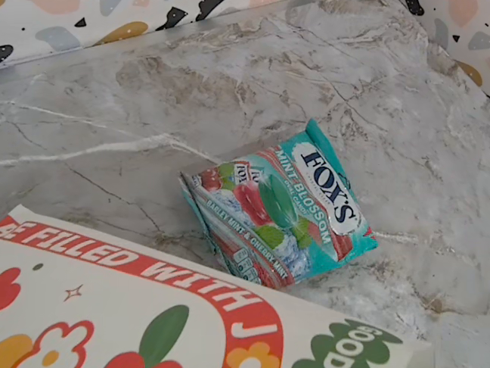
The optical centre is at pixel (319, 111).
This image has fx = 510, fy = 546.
xyz of the teal packet relative to the camera, in centimetres, axes x right, y down, z forward. -> (-3.4, 5.0, 44.3)
